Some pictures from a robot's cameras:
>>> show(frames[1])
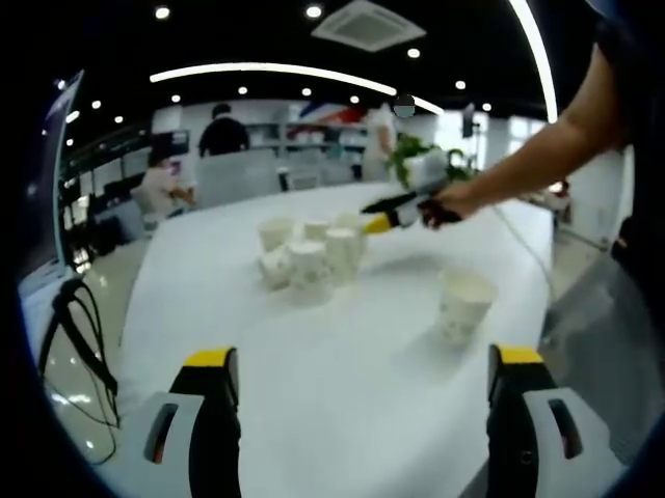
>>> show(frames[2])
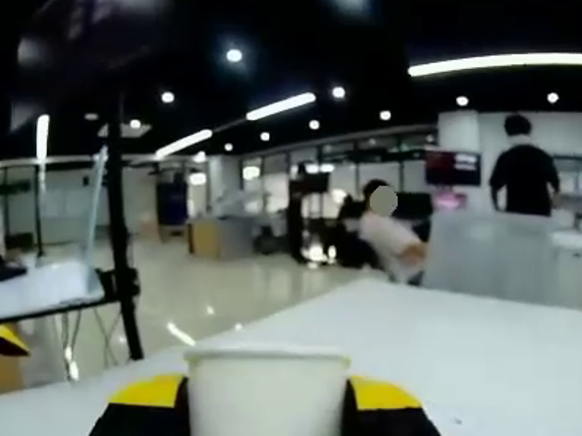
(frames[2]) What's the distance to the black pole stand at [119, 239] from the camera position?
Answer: about 59 cm
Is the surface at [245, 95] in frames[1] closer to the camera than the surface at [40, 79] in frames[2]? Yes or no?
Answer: no
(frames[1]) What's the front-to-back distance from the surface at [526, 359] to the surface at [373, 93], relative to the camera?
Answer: about 539 cm
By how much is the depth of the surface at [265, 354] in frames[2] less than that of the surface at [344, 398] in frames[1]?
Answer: 10 cm
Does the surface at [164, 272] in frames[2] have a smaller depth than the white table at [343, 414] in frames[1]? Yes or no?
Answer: no
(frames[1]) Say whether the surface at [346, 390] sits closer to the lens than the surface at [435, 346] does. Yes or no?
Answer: yes
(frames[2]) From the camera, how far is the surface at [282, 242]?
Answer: about 554 cm
